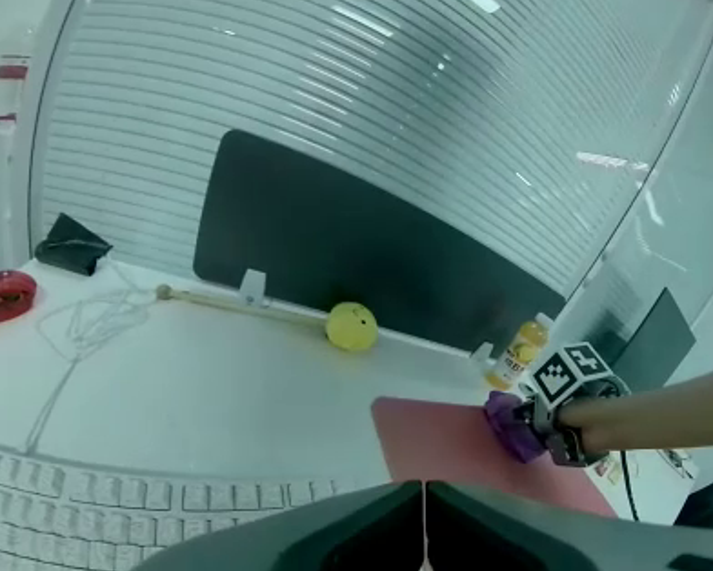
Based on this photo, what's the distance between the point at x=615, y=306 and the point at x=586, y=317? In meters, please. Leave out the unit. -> 0.151
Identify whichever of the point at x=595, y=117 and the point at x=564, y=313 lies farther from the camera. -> point at x=564, y=313
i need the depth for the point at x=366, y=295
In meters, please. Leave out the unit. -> 0.513
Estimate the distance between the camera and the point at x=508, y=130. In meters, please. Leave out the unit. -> 0.436
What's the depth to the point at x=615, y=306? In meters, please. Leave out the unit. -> 0.665
